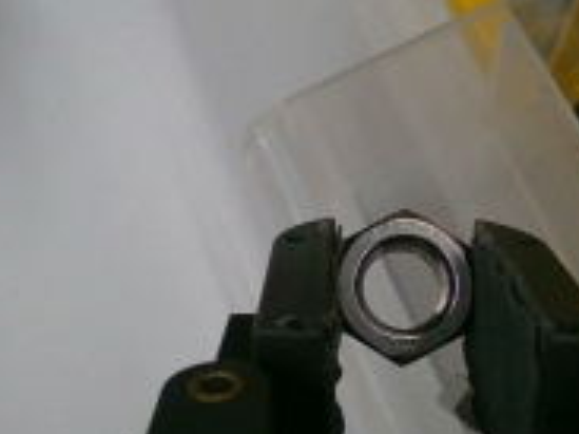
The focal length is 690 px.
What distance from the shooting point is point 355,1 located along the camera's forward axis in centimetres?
30.5

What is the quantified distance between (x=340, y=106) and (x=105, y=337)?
0.147 m

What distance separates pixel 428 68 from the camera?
19.9 cm

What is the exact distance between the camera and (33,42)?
0.327 meters

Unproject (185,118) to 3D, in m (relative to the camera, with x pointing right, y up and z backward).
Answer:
(-0.045, 0.042, -0.303)

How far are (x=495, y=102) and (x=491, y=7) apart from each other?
2.43 inches

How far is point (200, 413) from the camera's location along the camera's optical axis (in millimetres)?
65

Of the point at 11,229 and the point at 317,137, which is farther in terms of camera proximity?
the point at 11,229

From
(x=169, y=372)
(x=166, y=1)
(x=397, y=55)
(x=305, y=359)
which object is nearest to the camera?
(x=305, y=359)

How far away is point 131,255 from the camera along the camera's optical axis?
0.290m

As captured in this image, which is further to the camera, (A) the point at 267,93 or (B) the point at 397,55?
(A) the point at 267,93

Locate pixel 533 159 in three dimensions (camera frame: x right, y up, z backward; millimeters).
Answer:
(87, 20, -239)

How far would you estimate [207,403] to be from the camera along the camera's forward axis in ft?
0.218

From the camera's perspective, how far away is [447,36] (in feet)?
0.609

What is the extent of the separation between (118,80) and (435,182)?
5.81 inches

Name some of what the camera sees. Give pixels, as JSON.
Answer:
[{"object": "clear plastic drawer", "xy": [457, 131]}, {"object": "silver hexagonal steel nut", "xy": [403, 286]}]

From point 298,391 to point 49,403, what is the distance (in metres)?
0.232

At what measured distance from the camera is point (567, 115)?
0.176 metres
